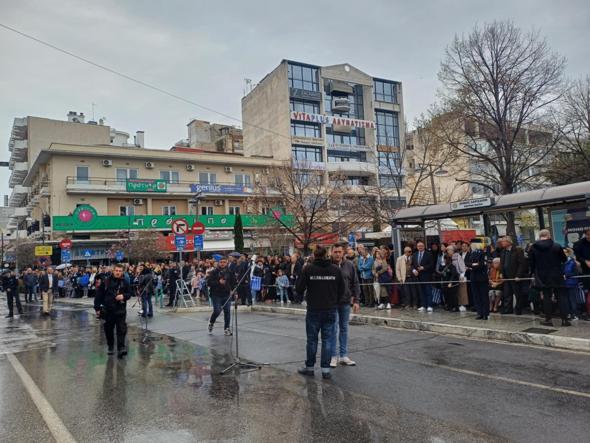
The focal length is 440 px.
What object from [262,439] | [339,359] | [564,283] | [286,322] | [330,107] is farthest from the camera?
[330,107]

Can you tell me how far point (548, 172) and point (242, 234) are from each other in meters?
22.7

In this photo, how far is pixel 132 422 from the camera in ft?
15.2

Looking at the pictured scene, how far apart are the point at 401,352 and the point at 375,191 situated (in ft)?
71.1

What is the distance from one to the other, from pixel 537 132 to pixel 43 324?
22909 mm

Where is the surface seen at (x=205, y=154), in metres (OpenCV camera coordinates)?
(-9.98, -7.50, 48.97)

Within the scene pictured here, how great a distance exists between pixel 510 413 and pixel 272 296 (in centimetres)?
1394

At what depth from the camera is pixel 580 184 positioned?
33.2 ft

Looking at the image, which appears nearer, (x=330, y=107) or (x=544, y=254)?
(x=544, y=254)

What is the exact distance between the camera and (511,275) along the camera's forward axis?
10.2 meters

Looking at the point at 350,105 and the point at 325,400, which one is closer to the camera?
the point at 325,400

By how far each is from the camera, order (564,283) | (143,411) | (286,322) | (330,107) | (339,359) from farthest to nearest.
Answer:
(330,107) → (286,322) → (564,283) → (339,359) → (143,411)

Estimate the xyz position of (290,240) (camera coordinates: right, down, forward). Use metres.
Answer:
(-0.38, 1.52, 35.28)

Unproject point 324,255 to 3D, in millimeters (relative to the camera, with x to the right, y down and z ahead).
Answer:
(424, 490, 6297)

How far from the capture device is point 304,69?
188 feet

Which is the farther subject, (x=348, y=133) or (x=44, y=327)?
(x=348, y=133)

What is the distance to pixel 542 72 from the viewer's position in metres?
20.1

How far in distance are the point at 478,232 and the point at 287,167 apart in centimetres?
2483

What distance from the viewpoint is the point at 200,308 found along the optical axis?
642 inches

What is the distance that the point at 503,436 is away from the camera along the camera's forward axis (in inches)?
157

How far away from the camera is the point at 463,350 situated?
759 cm

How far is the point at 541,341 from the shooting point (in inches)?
306

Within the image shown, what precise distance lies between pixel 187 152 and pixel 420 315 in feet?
139
